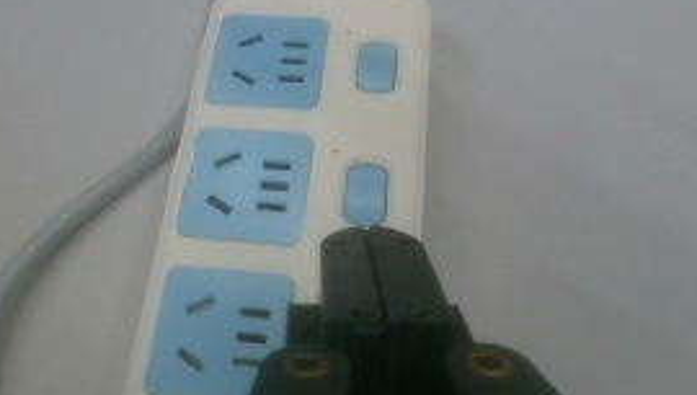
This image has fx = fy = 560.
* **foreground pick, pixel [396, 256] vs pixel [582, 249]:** pixel [396, 256]
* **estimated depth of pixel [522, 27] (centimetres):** 21.3
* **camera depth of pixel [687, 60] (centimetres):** 20.7
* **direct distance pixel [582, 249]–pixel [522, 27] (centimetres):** 8.6
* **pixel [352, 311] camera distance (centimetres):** 8.4
